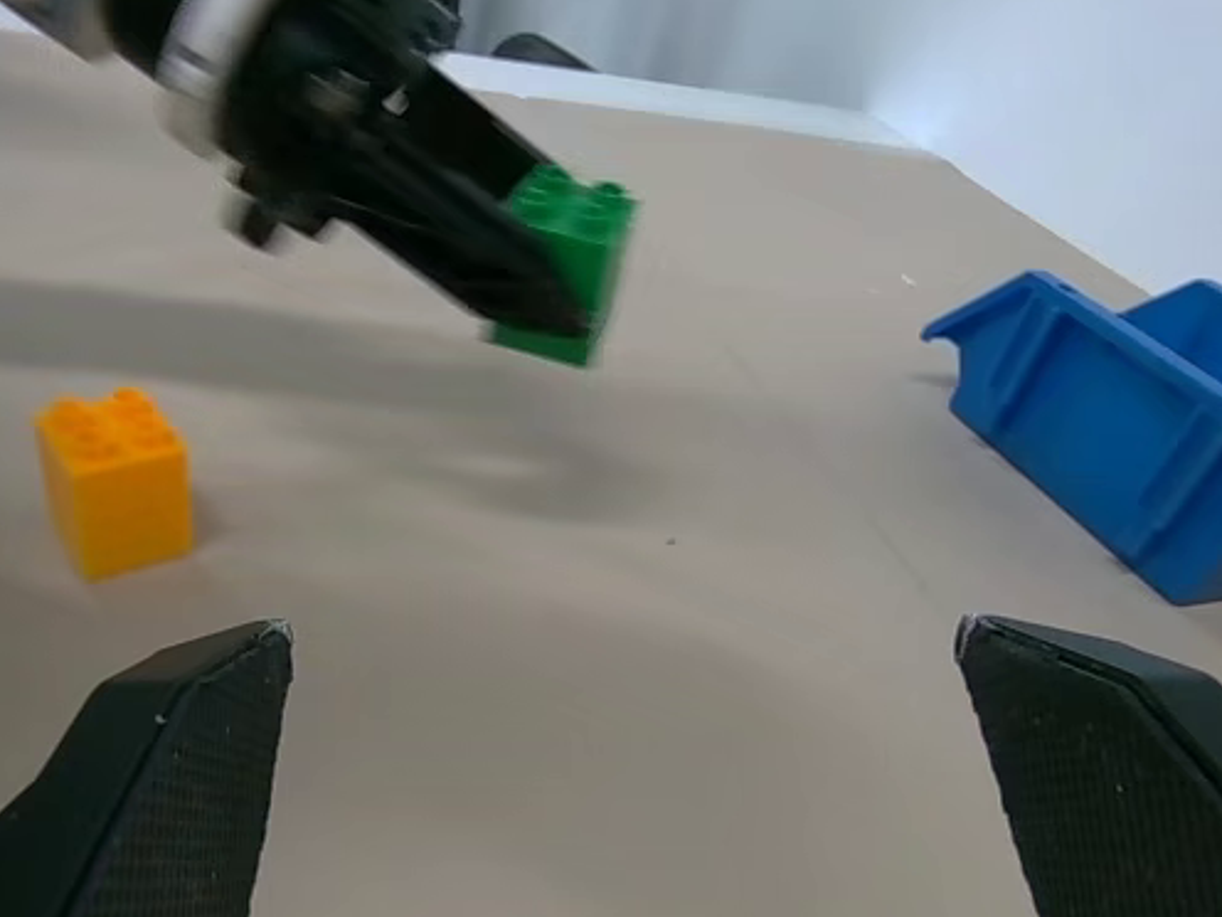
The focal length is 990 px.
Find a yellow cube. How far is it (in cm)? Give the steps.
Pixel: (119, 474)
Opposite edges: (103, 396), (134, 571)
Span in pixels = sqrt((134 - 103)^2 + (571 - 396)^2) = 178 px
Actual span: about 4.9 cm
Depth = focal length * actual span / span in pixels = 990 * 4.9 / 178 = 27.3 cm
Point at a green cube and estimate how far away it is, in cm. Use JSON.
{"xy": [565, 257], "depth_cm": 27.0}
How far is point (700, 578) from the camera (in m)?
0.33
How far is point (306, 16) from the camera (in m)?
0.23
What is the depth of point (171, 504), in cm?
27.1
